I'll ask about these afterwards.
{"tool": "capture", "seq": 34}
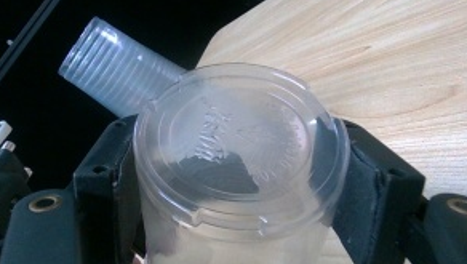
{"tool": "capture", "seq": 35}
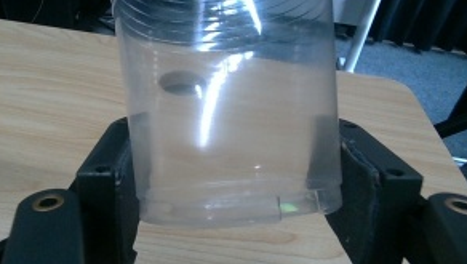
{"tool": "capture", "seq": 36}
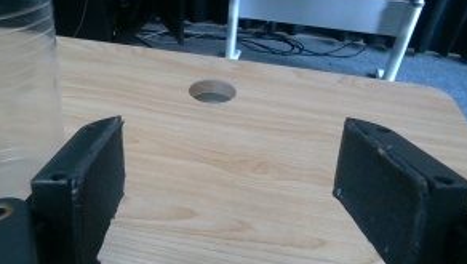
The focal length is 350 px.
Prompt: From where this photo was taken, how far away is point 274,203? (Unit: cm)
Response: Somewhere near 24.7 cm.

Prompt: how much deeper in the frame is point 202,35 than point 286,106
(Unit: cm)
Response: Point 202,35 is 168.5 cm farther back.

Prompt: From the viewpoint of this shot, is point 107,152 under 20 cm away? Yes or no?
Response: Yes

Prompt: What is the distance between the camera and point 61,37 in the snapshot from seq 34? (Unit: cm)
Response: Roughly 112.9 cm.

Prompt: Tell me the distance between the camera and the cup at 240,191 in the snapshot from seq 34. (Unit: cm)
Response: Around 8.2 cm.

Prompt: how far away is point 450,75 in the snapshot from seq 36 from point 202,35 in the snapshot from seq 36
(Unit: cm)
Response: Straight line: 129.8 cm.

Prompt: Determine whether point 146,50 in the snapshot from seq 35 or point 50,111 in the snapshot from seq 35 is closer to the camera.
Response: Point 146,50 in the snapshot from seq 35 is closer.

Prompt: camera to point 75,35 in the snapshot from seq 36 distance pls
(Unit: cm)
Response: 149.3 cm.

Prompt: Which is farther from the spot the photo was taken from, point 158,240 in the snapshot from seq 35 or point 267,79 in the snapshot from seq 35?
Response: Point 158,240 in the snapshot from seq 35, I'd say.

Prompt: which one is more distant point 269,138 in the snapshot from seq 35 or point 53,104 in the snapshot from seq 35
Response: point 53,104 in the snapshot from seq 35

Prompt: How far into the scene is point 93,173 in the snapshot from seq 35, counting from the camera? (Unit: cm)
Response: Point 93,173 in the snapshot from seq 35 sits about 6.9 cm away.

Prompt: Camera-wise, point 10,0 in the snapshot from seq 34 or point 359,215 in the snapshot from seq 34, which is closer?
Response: Point 359,215 in the snapshot from seq 34, I think.

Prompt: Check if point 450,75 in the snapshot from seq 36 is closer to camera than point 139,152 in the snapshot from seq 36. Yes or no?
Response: No

